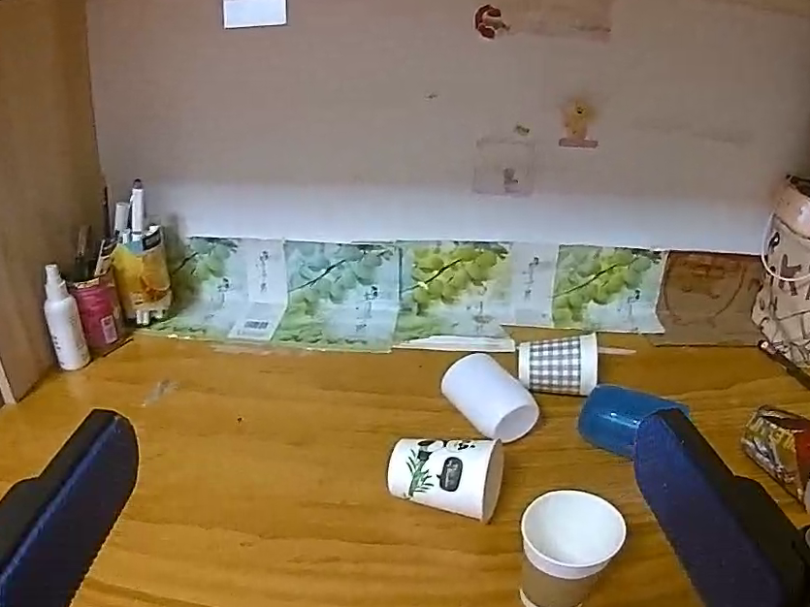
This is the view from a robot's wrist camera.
- Suppose the white printed cup seen at (456,476) was accidentally set down in the blue cup seen at (612,410)'s spot. To return it, should it go right or left in this view?
A: left
B: right
- A
- If this photo were flipped top to bottom, would the white printed cup seen at (456,476) appear to the right or left of the blue cup seen at (612,410)?
A: right
B: left
- B
